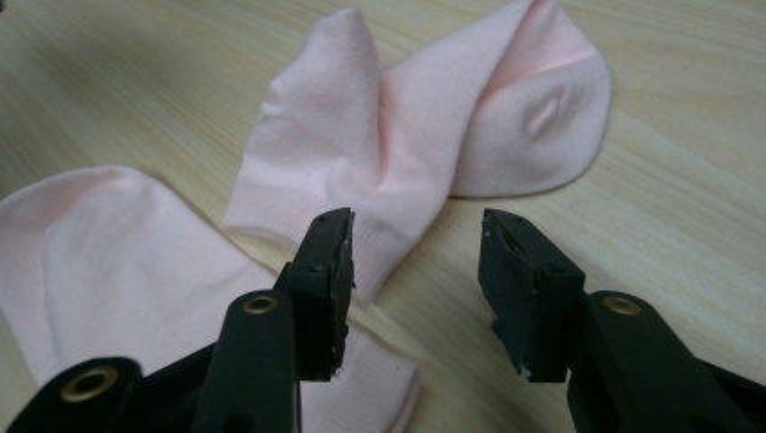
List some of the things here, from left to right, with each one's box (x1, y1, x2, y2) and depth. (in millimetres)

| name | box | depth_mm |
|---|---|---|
| pink sock | [0, 166, 417, 431] | 143 |
| pink sock | [224, 0, 611, 299] | 123 |

